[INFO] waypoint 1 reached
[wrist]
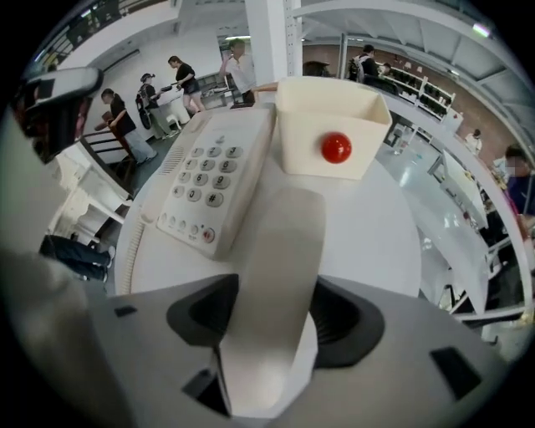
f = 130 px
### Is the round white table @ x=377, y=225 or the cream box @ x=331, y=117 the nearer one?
cream box

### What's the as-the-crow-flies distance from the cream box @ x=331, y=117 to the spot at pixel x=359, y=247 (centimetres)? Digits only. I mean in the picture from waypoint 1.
13.8

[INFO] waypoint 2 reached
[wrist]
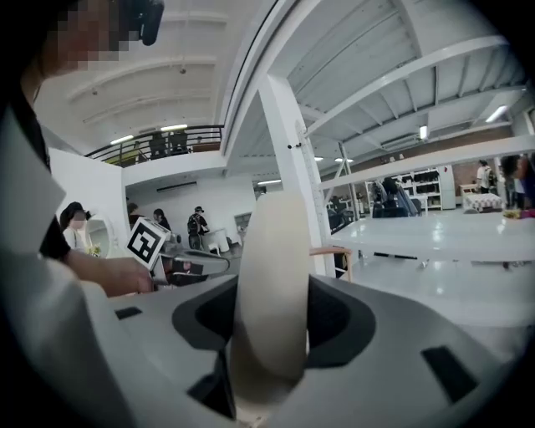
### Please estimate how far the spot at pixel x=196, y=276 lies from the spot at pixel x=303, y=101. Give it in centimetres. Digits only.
247.2

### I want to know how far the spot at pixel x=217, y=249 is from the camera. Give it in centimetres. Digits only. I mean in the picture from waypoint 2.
350.7

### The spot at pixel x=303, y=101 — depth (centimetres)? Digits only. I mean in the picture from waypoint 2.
161.1

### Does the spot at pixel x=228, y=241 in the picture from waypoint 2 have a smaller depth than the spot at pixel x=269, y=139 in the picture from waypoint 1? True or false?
false

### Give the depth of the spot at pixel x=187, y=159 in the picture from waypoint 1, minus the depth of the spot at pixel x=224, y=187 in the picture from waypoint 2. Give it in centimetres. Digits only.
-397.2

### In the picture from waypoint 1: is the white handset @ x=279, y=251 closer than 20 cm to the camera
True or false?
true

